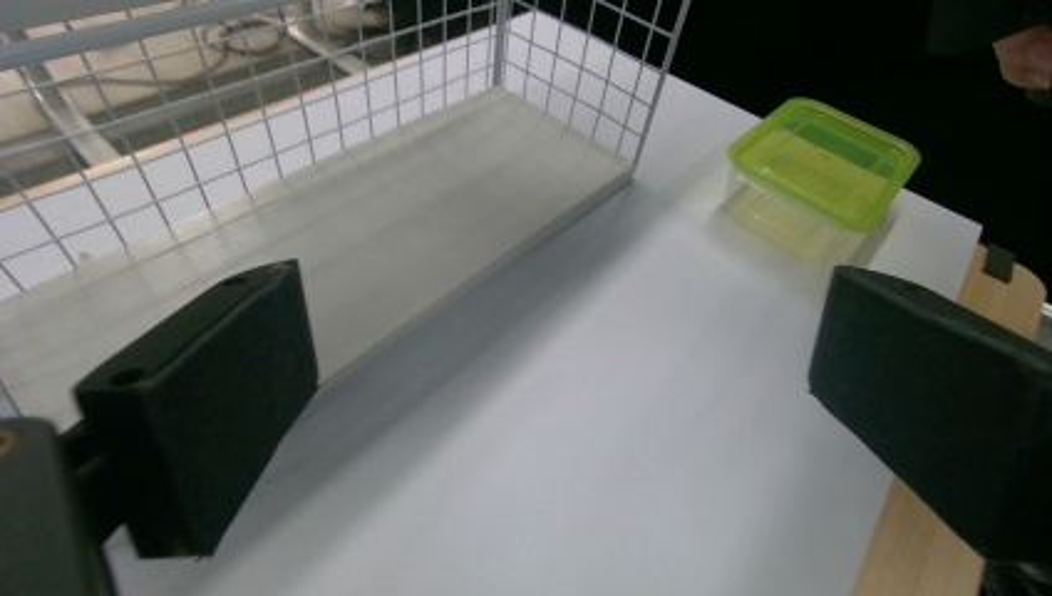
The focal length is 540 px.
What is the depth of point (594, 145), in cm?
43.4
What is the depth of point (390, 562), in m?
0.232
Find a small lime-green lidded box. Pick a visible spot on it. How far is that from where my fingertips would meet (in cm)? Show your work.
Where the fingertips would meet: pixel (574, 307), depth ≈ 11.2 cm
Small lime-green lidded box: pixel (822, 162), depth ≈ 42.7 cm
Forward = object depth - fingertip depth = 42.7 - 11.2 = 31.5 cm
Right of the fingertips ≈ 22.6 cm
Down from the fingertips ≈ -11.0 cm
Straight-line distance = sqrt(forward^2 + right^2 + down^2) = sqrt(31.5^2 + 22.6^2 + (-11.0)^2) = 40.3 cm
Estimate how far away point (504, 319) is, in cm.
32.7
